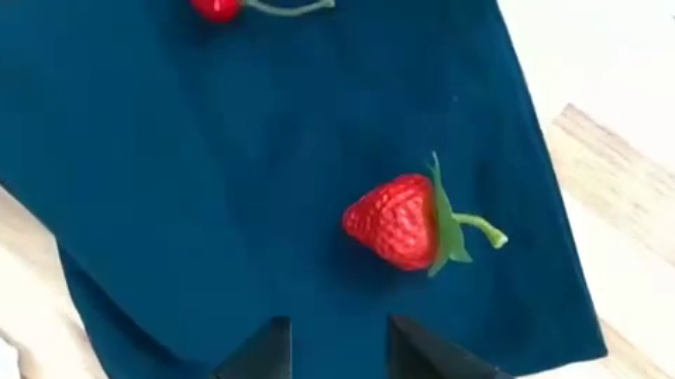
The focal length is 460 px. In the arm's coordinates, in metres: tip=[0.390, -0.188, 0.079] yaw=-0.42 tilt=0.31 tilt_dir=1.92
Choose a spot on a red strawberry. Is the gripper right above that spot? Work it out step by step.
Red strawberry: pixel (406, 223)
Spot straight below the gripper: (368, 276)
Gap right in the image ≈ 0.014 m
Gap up in the image ≈ 0.023 m
Image right, in the arm's axes = (cos(yaw), sin(yaw)) = (cos(-0.42), sin(-0.42)) = (0.913, -0.408)
Image up, in the arm's axes = (-sin(yaw), cos(yaw)) = (0.408, 0.913)
Move = gap right · image right + gap up · image up = 0.014 · (0.913, -0.408) + 0.023 · (0.408, 0.913) = (0.022, 0.015) m
Goal = tip + move = (0.390, -0.188) + (0.022, 0.015) = (0.412, -0.173) m
Length of the move = √(0.022² + 0.015²) = 0.027 m
Lined up (within 0.02 m)? 0.027 ≥ 0.02, so no
